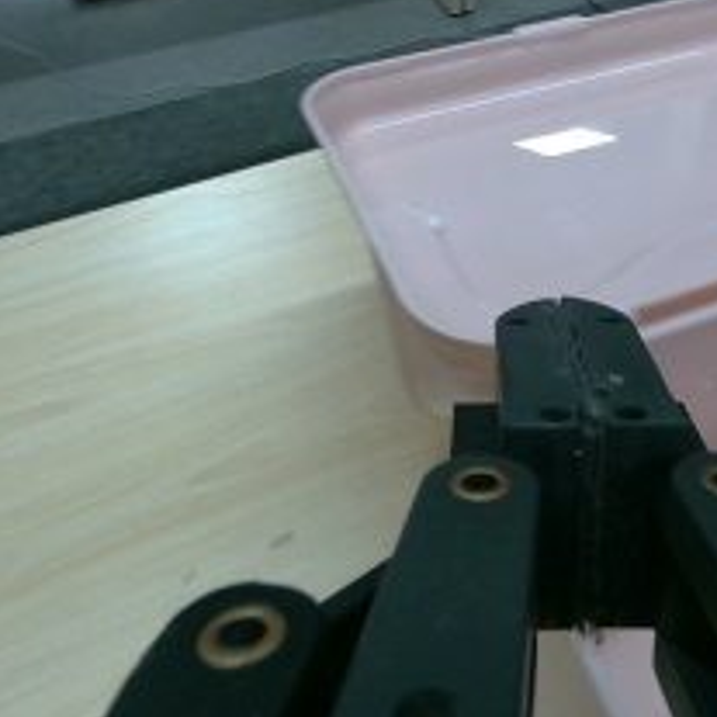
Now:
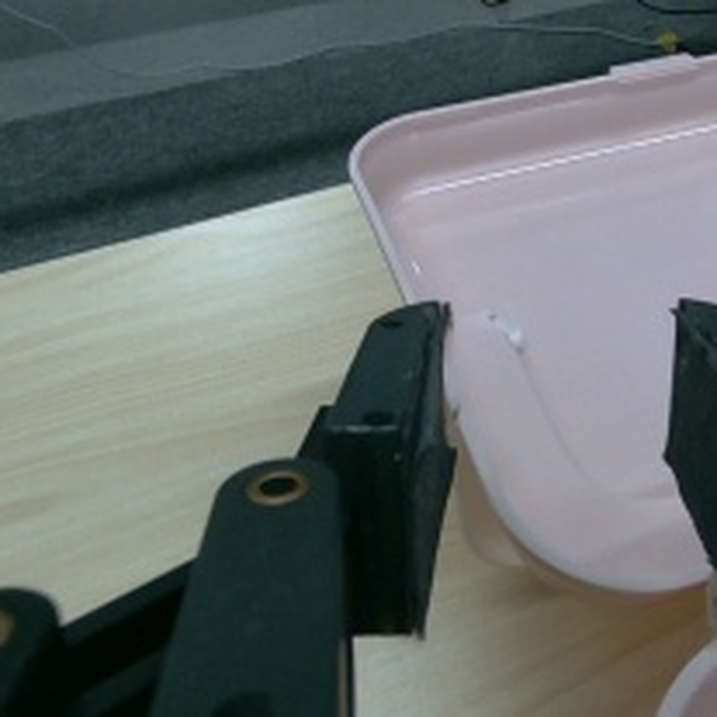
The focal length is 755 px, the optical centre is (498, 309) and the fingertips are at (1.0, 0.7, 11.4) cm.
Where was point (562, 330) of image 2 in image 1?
[478, 218]
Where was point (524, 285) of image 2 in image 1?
[446, 191]
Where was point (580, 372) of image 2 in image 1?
[486, 246]
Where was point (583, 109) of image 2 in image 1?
[494, 61]
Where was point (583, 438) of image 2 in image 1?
[485, 287]
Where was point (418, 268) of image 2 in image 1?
[365, 184]
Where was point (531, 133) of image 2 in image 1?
[452, 78]
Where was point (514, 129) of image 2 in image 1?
[438, 78]
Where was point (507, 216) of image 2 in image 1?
[434, 144]
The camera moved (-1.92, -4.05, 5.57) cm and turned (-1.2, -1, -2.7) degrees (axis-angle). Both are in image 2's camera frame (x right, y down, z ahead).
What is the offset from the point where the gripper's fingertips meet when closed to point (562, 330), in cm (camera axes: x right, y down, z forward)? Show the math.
Same point in image 1: (478, 218)
Lens distortion: small
With the camera's turn undone = (478, 218) rotated by (1.2, 1, 2.7) degrees = (496, 201)
Parallax in y = 201 − 330 = -129 px
Pixels from centre = 201 − 309 = -108 px
Depth = (focal length × move down − pixels from centre × move ahead) ÷ parallax = (755 × (-4.05) − (-108) × 5.57) ÷ (-129) = (-3057.75 − (-601.56)) ÷ (-129) = -2456.19 ÷ (-129) = 19.0 cm
Right of the camera = (x − centre x) × depth ÷ focal length = (562 − 498) × 19.0 ÷ 755 = 1.6 cm
Down from the camera = (y − centre y) × depth ÷ focal length = (330 − 309) × 19.0 ÷ 755 = 0.5 cm
From the fingertips = (right, down, depth) − fingertips = (1.6, 0.5, 19.0) − (1.0, 0.7, 11.4) = (0.6, -0.2, 7.6) cm
Between the fingers? no
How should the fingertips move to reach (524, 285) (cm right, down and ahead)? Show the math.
Same point in image 1: (446, 191)
Lens distortion: small
With the camera's turn undone = (446, 191) rotated by (1.2, 1, 2.7) degrees = (465, 173)
Parallax in y = 173 − 285 = -112 px
Pixels from centre = 173 − 309 = -136 px
Depth = (focal length × move down − pixels from centre × move ahead) ÷ parallax = (755 × (-4.05) − (-136) × 5.57) ÷ (-112) = (-3057.75 − (-757.52)) ÷ (-112) = -2300.23 ÷ (-112) = 20.5 cm
Right of the camera = (x − centre x) × depth ÷ focal length = (524 − 498) × 20.5 ÷ 755 = 0.7 cm
Down from the camera = (y − centre y) × depth ÷ focal length = (285 − 309) × 20.5 ÷ 755 = -0.7 cm
From the fingertips = (right, down, depth) − fingertips = (0.7, -0.7, 20.5) − (1.0, 0.7, 11.4) = (-0.3, -1.4, 9.1) cm
Between the fingers? no
